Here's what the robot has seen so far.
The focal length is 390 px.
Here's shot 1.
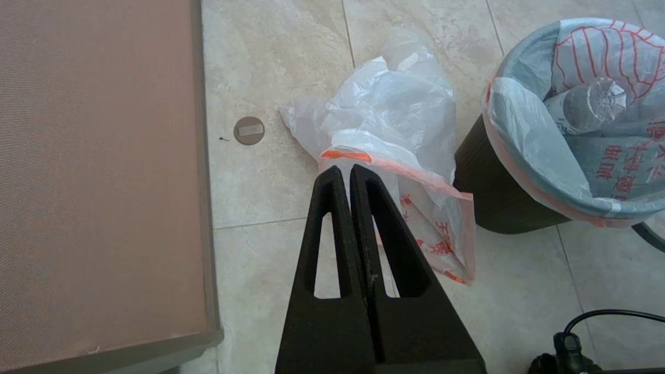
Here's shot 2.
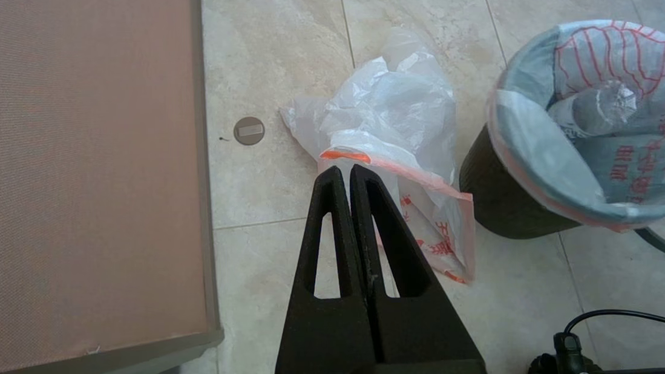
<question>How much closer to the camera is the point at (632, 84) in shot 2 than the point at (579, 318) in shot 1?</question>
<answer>14.1 centimetres</answer>
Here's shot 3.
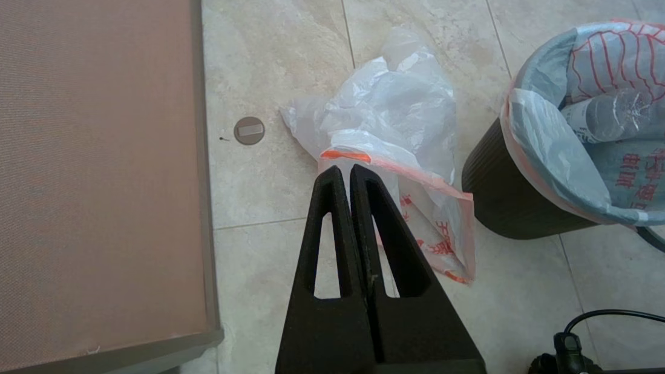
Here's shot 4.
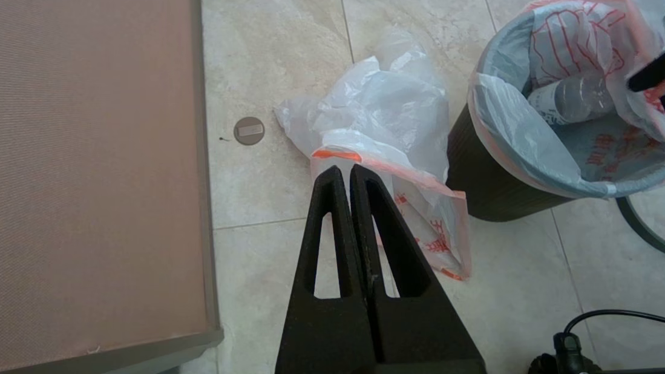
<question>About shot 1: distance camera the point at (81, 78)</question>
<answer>approximately 36.2 centimetres</answer>
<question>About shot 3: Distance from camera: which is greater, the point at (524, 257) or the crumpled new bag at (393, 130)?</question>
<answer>the point at (524, 257)</answer>
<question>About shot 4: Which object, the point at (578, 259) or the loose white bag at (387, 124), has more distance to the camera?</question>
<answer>the point at (578, 259)</answer>
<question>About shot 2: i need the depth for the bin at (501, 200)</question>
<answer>approximately 56.5 centimetres</answer>
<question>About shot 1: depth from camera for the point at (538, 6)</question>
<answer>approximately 85.9 centimetres</answer>
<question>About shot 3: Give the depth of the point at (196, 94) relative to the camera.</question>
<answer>approximately 67.2 centimetres</answer>
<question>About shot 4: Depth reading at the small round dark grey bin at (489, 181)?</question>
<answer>approximately 55.5 centimetres</answer>
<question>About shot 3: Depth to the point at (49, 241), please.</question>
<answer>approximately 29.8 centimetres</answer>
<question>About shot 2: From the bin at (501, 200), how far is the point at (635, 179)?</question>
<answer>approximately 14.9 centimetres</answer>
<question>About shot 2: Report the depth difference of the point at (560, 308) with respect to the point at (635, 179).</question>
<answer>approximately 19.2 centimetres</answer>
